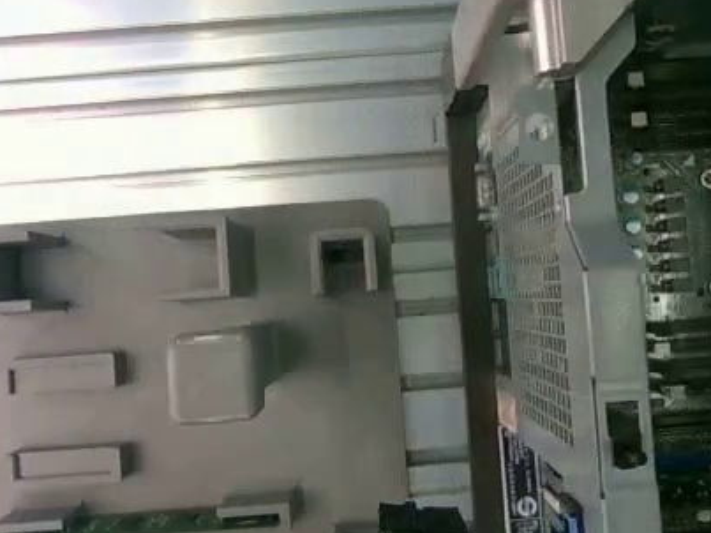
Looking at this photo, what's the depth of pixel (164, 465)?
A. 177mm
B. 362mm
B. 362mm
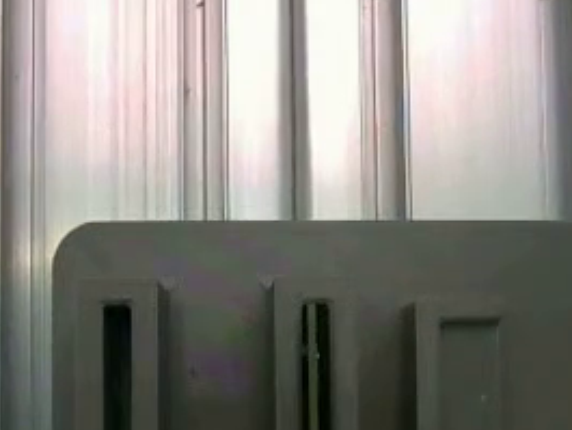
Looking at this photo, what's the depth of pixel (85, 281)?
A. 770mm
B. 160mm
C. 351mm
B. 160mm
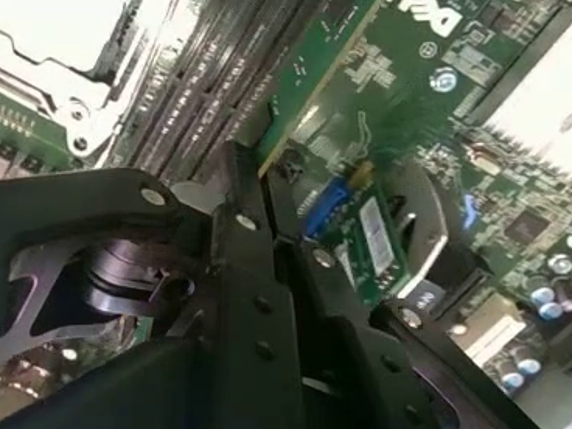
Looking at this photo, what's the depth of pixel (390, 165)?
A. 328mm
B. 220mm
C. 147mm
B. 220mm
